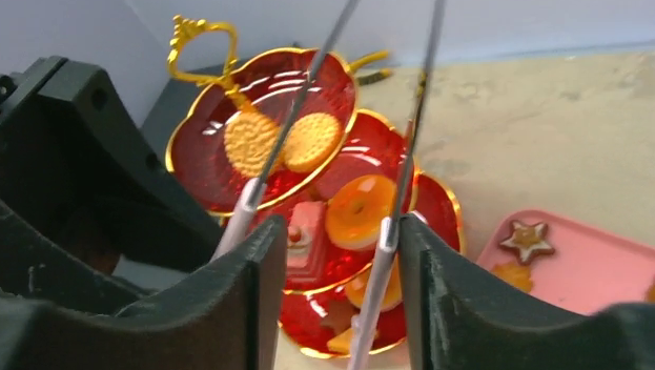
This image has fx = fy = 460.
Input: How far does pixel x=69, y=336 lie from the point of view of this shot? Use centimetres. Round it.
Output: 4 centimetres
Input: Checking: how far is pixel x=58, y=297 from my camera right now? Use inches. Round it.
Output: 5 inches
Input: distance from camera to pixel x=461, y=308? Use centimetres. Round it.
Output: 8 centimetres
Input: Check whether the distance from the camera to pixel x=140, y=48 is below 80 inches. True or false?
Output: True
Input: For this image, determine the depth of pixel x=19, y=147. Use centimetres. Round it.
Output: 14 centimetres
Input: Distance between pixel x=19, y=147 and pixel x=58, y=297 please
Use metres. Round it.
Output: 0.05 metres
